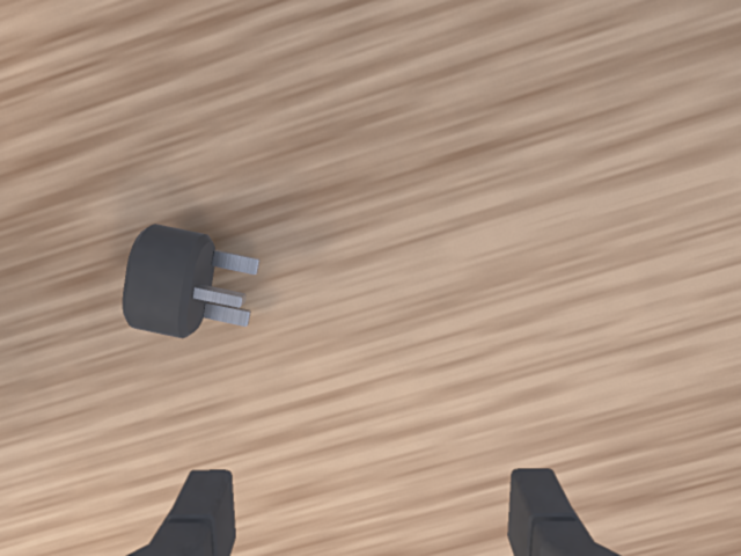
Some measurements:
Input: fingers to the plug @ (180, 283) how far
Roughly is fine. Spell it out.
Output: thirteen centimetres
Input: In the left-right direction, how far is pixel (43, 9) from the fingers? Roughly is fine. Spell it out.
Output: thirteen centimetres to the left
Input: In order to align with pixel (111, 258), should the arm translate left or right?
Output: left
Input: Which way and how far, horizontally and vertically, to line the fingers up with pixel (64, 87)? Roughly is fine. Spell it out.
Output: twelve centimetres to the left; nine centimetres up
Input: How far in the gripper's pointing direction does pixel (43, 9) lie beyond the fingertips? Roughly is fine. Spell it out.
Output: fifteen centimetres
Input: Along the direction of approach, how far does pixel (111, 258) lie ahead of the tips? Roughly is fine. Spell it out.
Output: fourteen centimetres
